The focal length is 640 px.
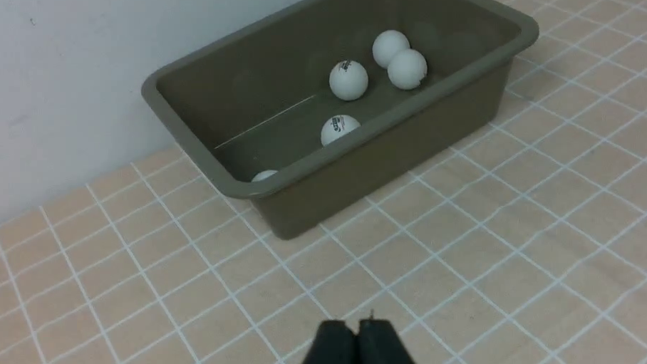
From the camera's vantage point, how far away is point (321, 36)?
0.68 m

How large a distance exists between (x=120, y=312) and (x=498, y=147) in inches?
14.03

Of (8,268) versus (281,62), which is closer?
(8,268)

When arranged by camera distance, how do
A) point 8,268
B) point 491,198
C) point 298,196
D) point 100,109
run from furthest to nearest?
1. point 100,109
2. point 8,268
3. point 491,198
4. point 298,196

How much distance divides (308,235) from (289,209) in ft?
0.15

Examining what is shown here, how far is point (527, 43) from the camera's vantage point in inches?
21.30

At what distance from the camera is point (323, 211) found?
1.770ft

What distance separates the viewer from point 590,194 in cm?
51.9

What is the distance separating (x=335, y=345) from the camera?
0.10m

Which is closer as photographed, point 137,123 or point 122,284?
point 122,284

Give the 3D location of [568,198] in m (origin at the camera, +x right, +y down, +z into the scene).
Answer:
(0.200, 0.013, 0.520)

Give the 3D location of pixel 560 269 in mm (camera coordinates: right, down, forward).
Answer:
(174, 65, 467)

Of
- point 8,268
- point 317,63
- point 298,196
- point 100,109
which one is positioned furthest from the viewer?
point 317,63

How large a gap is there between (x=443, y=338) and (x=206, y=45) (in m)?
0.39

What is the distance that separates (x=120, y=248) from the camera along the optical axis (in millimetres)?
578

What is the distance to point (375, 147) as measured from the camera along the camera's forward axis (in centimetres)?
51.4

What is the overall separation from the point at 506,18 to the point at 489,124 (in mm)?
100

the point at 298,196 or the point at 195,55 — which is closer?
the point at 298,196

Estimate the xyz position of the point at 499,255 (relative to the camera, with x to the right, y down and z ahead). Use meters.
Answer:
(0.135, 0.056, 0.487)

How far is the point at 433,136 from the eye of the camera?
560 mm

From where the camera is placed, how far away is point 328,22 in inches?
26.53

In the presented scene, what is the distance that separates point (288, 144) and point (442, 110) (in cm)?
17.2

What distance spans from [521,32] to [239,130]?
290 millimetres
